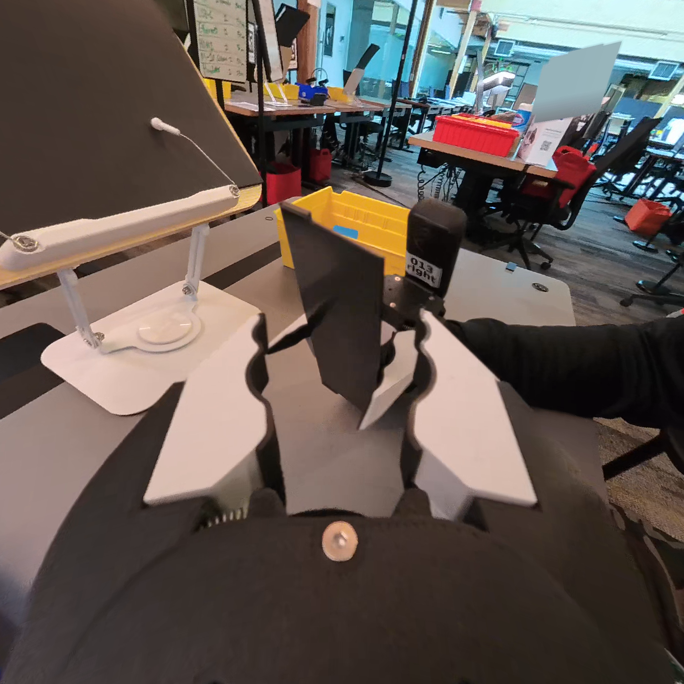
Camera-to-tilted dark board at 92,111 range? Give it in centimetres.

25.3

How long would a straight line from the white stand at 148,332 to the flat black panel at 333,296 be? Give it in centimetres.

31.1

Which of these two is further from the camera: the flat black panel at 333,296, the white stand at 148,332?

white stand

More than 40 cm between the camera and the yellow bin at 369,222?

yes

